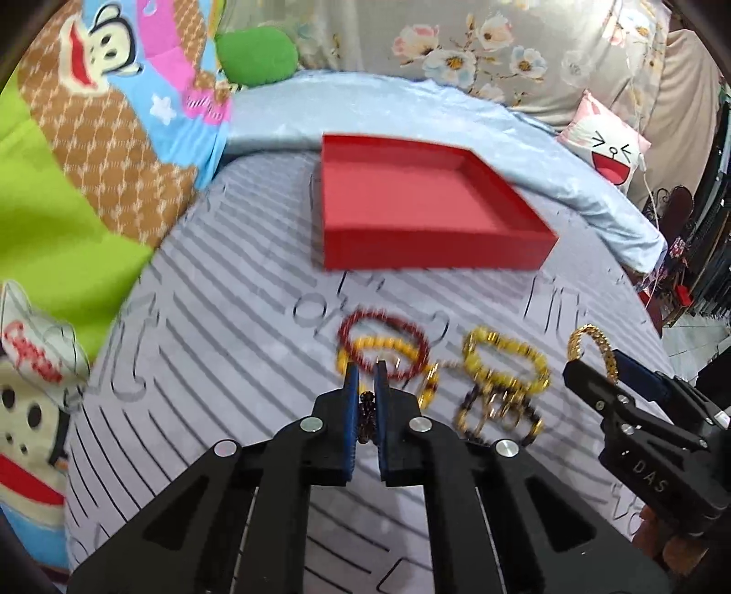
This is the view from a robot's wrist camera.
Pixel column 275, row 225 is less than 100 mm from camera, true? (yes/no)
No.
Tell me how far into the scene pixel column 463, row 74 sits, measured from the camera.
831 mm.
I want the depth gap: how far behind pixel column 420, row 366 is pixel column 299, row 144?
198 mm.
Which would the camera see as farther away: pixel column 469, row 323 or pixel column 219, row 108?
Pixel column 219, row 108.
